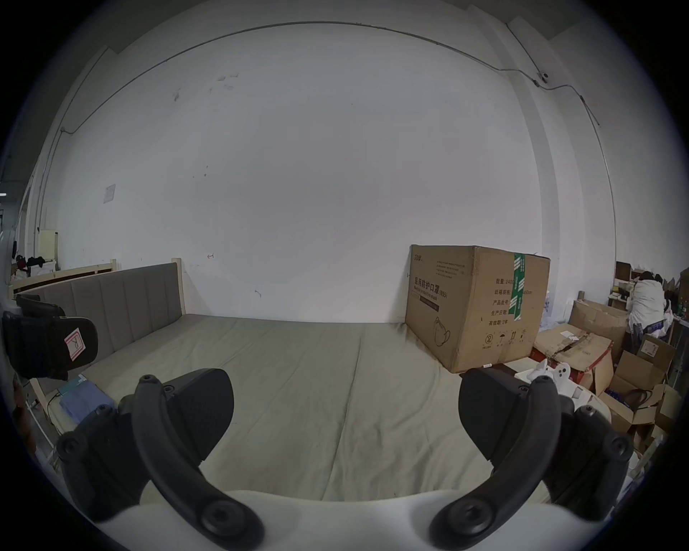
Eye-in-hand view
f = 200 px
**Distance of the spot at (411, 106) from the lens, in mm? Leave out the unit.**
1042

**what's the real distance the spot at (195, 191) to the spot at (457, 241)
(Unit: mm) Leave out the unit.**
1777

**Along the viewing direction, how far away is the spot at (457, 241), in mm? Leave out the unit.**
1213

**Tell me how far into the scene the spot at (333, 162) sits, measured from the camera. (Unit: mm) Leave out the unit.**
1093

**Less than 480 millimeters from the camera: is that where the spot at (323, 297) is? True or false?**
false

